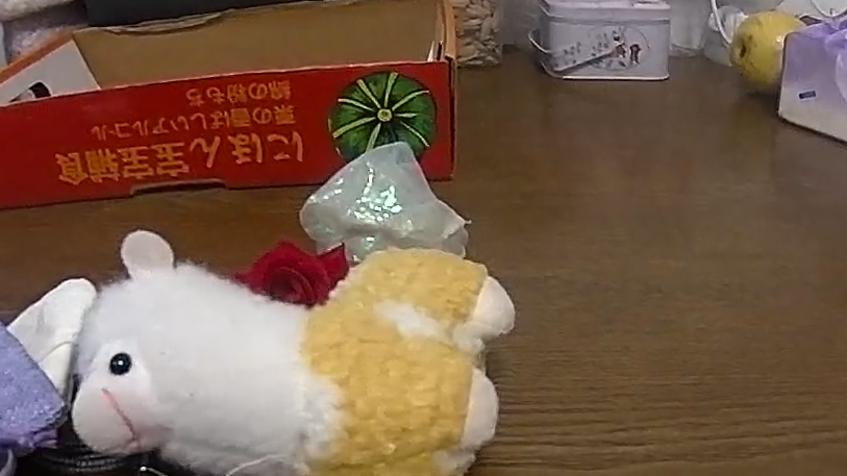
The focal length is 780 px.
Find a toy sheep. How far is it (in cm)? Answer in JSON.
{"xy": [355, 407], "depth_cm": 19.3}
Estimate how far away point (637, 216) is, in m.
0.380
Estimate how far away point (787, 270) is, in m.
0.325
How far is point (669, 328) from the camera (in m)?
0.296
